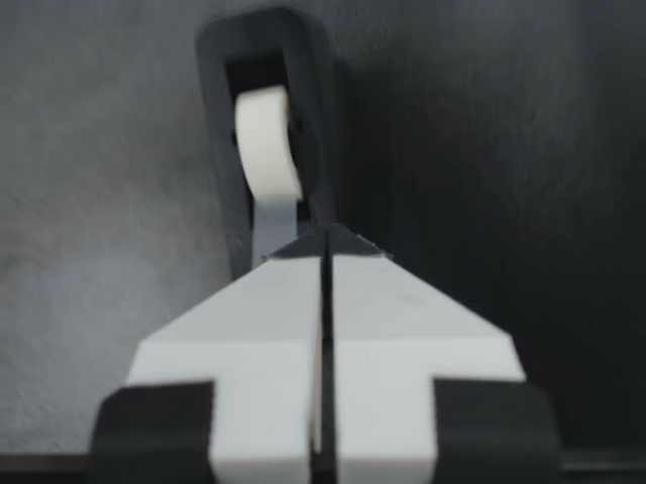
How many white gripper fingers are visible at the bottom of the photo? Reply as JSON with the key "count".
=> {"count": 2}
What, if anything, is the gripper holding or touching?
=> I can't tell for sure, because the fingers are nearly closed and overlap the view of the dark object just beyond them.
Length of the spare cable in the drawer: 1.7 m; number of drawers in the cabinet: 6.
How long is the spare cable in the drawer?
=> 1.7 m
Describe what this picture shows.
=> A blurry close-up shows a gripper with pale fingers over a dark surface, near a long dark object with a rounded end and a curved white piece in its recess.
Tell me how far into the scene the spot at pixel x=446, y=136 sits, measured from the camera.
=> about 32.3 centimeters
